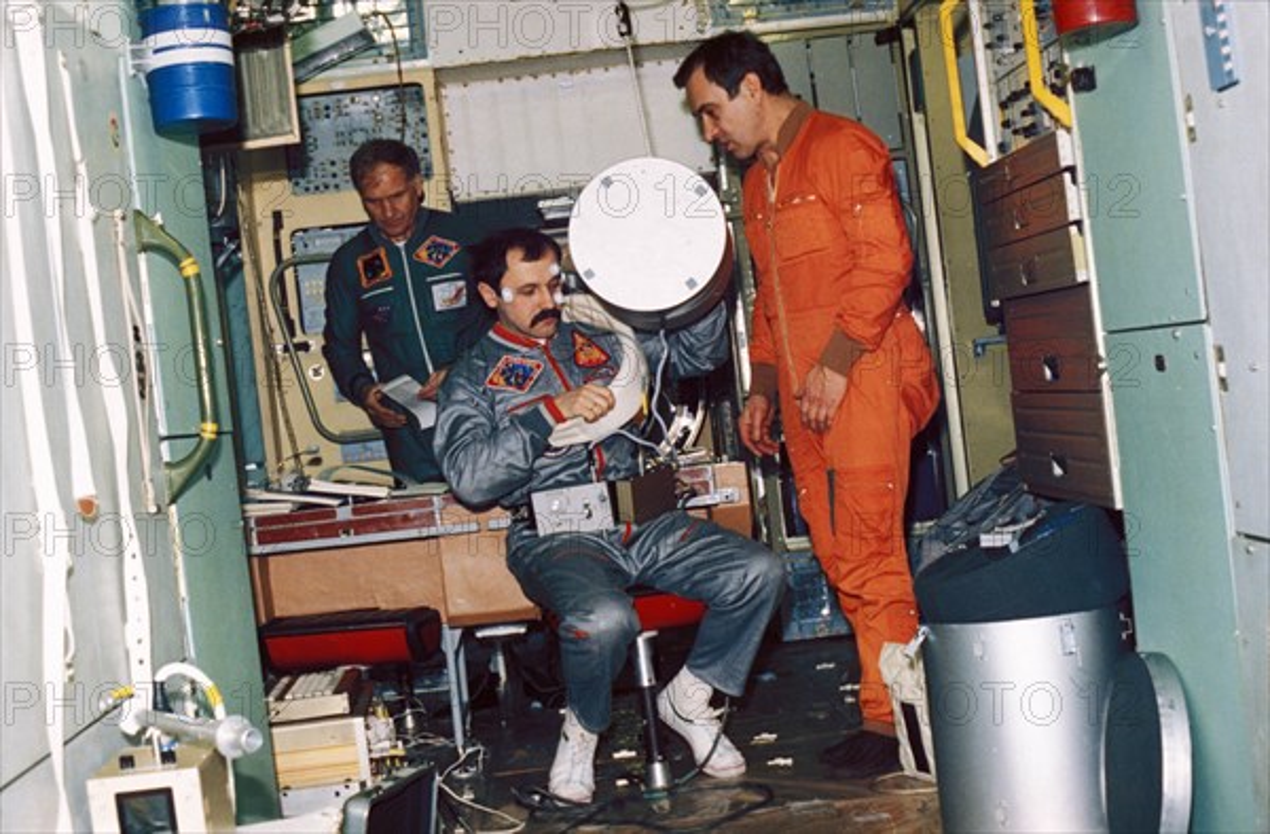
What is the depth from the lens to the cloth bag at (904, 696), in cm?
386.3
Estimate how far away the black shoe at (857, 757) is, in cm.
410.9
